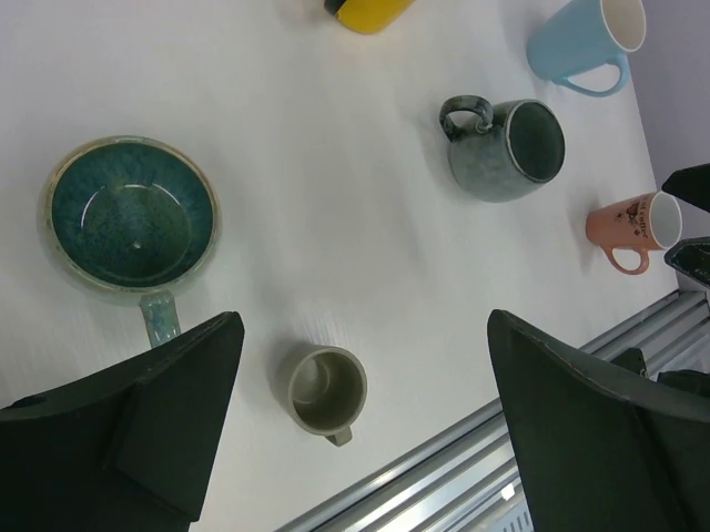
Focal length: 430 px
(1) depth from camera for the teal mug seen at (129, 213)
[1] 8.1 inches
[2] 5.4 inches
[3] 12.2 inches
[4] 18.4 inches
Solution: 3
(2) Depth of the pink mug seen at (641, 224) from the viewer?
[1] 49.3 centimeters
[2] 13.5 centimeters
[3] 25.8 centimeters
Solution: 1
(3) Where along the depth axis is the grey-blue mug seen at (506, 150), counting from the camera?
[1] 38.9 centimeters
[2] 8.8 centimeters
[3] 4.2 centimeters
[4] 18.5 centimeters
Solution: 1
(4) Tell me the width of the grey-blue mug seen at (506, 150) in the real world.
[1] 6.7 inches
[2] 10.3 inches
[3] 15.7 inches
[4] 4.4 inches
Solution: 4
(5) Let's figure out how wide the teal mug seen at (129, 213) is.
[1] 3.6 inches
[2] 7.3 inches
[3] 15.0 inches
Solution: 1
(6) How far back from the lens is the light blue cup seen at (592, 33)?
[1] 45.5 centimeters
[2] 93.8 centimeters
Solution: 1
